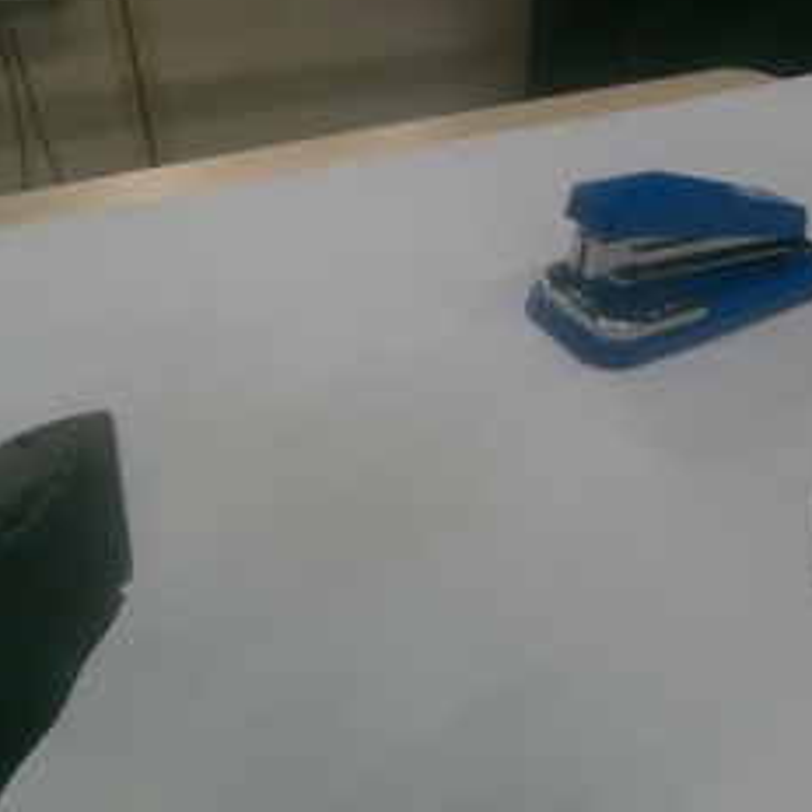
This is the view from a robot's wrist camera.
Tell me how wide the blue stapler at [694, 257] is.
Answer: 6.7 cm.
